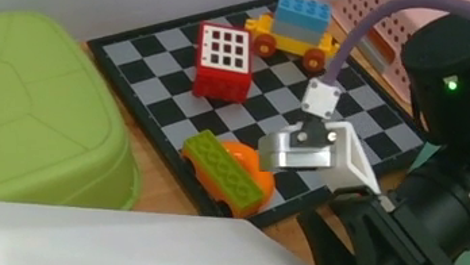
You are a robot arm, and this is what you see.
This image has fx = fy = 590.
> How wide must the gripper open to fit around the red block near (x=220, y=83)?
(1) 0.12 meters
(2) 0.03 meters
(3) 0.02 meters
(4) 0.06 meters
4
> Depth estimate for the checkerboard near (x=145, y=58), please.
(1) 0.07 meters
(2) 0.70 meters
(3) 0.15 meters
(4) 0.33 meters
2
